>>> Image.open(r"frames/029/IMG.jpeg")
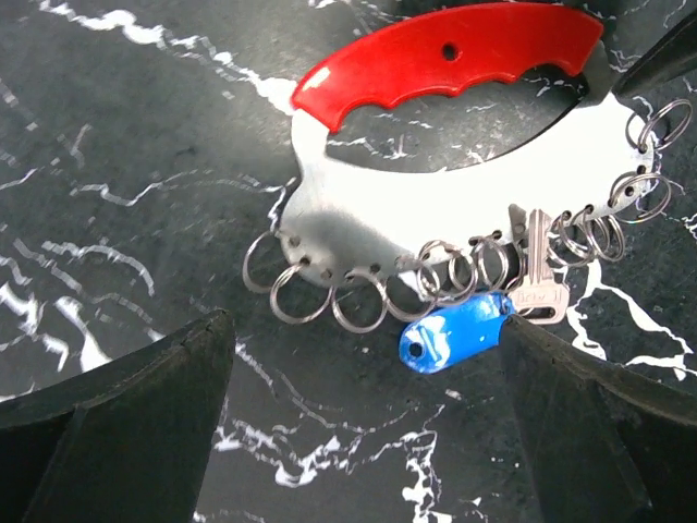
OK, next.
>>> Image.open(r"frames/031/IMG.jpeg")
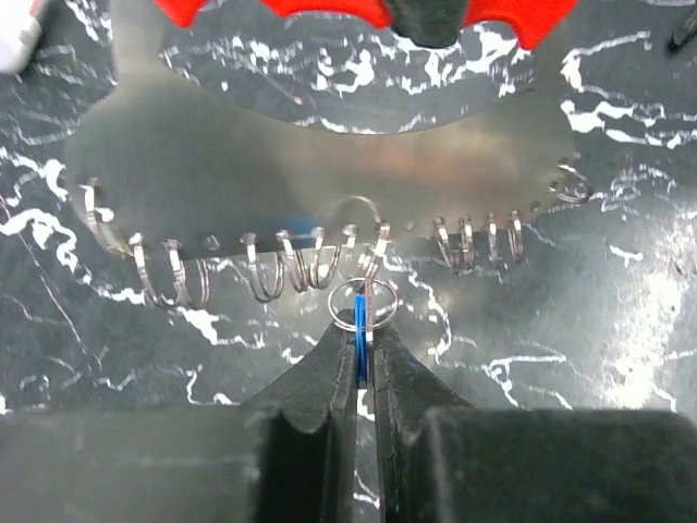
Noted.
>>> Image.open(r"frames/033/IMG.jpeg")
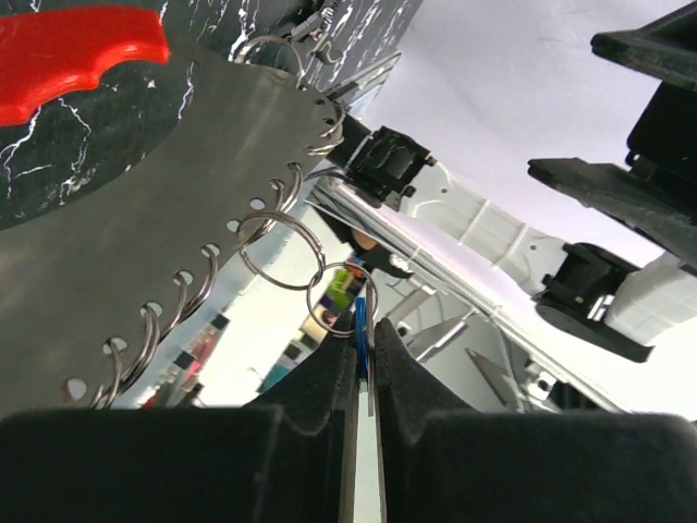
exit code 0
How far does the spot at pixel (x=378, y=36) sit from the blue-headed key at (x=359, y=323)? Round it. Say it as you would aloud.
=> Fifty-five centimetres.
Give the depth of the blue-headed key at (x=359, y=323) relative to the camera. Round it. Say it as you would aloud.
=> Thirteen centimetres.
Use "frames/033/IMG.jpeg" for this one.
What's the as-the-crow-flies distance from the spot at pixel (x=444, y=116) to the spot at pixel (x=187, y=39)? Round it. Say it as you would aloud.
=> Sixty-four centimetres.
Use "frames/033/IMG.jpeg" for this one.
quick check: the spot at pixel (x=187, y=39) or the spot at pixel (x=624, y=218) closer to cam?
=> The spot at pixel (x=624, y=218).
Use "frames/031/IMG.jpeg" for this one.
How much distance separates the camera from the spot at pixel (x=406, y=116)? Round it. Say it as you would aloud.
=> Twenty-nine centimetres.
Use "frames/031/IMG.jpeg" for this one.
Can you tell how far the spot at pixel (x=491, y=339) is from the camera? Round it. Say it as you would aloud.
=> Twenty-four centimetres.
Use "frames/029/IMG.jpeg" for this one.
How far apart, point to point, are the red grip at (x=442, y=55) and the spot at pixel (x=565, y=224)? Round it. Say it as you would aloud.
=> Eight centimetres.
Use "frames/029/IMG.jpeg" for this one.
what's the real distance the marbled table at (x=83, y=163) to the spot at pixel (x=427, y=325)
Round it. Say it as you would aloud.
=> Fourteen centimetres.
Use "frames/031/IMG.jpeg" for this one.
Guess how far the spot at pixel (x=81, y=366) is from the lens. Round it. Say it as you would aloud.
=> Thirty-one centimetres.
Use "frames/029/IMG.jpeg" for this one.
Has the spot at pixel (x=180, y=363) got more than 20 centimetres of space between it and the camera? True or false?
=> False.
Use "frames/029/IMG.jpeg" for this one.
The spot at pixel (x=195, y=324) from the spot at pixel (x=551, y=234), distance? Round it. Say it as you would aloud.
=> Fourteen centimetres.
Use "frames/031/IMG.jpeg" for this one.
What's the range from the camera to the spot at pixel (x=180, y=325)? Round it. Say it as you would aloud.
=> Thirty centimetres.
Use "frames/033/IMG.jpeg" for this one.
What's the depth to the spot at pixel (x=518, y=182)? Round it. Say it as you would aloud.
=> Eighty-two centimetres.
